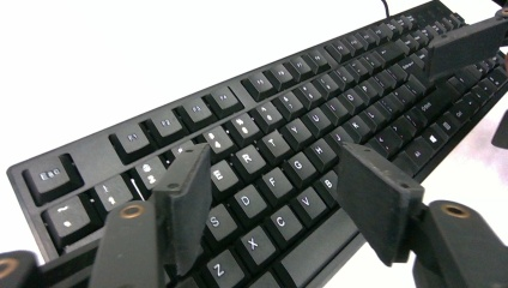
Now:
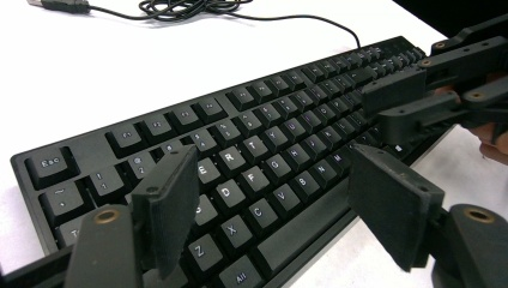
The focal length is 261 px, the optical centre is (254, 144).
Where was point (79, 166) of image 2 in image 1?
[82, 176]
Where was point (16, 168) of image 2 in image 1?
[13, 182]
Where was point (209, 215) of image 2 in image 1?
[227, 228]
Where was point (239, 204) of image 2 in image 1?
[260, 214]
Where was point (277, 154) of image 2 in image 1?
[300, 152]
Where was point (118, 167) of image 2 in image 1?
[125, 176]
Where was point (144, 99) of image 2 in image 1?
[149, 87]
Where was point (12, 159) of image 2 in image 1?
[8, 171]
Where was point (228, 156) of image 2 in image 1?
[246, 157]
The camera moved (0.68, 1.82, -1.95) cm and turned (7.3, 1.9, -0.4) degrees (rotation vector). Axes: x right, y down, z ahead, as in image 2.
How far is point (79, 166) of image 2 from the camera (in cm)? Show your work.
Same point in image 1: (82, 176)
Lens distortion: small
With the camera's turn undone = (82, 176) rotated by (-7.3, -1.9, 0.4) degrees = (65, 210)
Disparity in y = 210 - 166 = 44 px
Pixels from centre = 210 - 144 = 66 px
Depth = (focal length × move down - pixels from centre × move ahead) / disparity = (261 × 1.82 - 66 × (-1.95)) / 44 = (475.02 - (-128.7)) / 44 = 603.72 / 44 = 13.7 cm
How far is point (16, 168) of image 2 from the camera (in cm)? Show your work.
Same point in image 1: (13, 182)
Lens distortion: small
With the camera's turn undone = (13, 182) rotated by (-7.3, -1.9, 0.4) degrees = (-11, 217)
Disparity in y = 217 - 168 = 49 px
Pixels from centre = 217 - 144 = 73 px
Depth = (focal length × move down - pixels from centre × move ahead) / disparity = (261 × 1.82 - 73 × (-1.95)) / 49 = (475.02 - (-142.35)) / 49 = 617.37 / 49 = 12.6 cm
